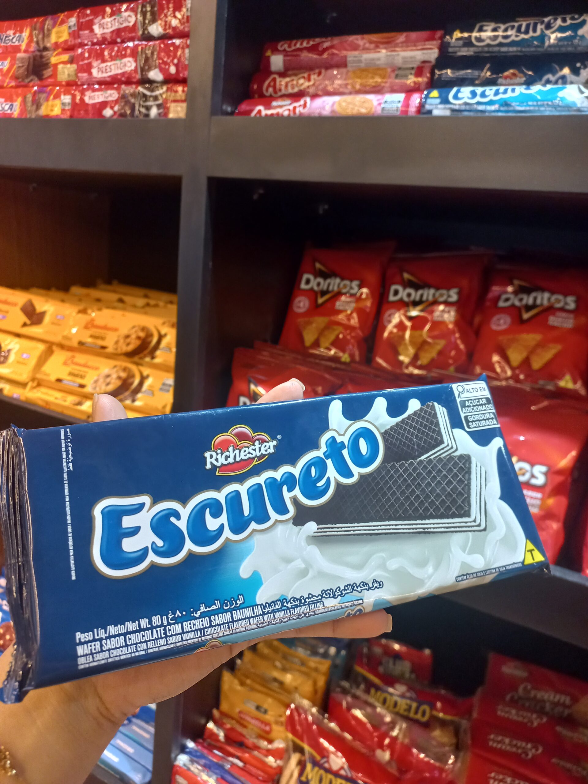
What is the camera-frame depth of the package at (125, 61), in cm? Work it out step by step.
Opposite edges: (76, 67), (188, 59)
Actual span across the line of sight ≈ 12.4 cm
Span in pixels = √((188 − 76)² + (67 − 59)²) = 112 px
Focal length ≈ 570 px
Depth = focal length × actual span / span in pixels = 570 × 12.4 / 112 = 63.1 cm
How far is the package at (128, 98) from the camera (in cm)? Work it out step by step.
Opposite edges: (71, 100), (185, 100)
Actual span across the line of sight ≈ 12.8 cm
Span in pixels = 185 − 71 = 114 px
Depth = focal length × actual span / span in pixels = 570 × 12.8 / 114 = 64.0 cm
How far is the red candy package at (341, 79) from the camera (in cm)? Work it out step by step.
Opposite edges: (249, 85), (431, 78)
Actual span across the line of sight ≈ 17.9 cm
Span in pixels = √((431 − 249)² + (85 − 78)²) = 182 px
Depth = focal length × actual span / span in pixels = 570 × 17.9 / 182 = 56.1 cm
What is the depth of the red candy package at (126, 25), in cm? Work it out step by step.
Opposite edges: (76, 25), (189, 15)
Actual span across the line of sight ≈ 12.4 cm
Span in pixels = √((189 − 76)² + (25 − 15)²) = 113 px
Depth = focal length × actual span / span in pixels = 570 × 12.4 / 113 = 62.5 cm
